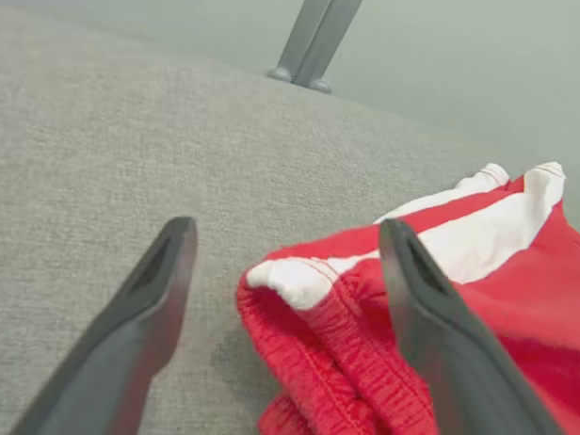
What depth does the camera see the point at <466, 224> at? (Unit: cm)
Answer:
~27.3 cm
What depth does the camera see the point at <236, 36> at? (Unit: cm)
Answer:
~61.8 cm
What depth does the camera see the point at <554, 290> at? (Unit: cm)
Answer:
~24.5 cm
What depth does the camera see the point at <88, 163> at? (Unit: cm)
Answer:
~21.2 cm
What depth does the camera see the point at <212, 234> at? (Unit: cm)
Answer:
~21.2 cm
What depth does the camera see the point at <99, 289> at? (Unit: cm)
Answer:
~17.2 cm
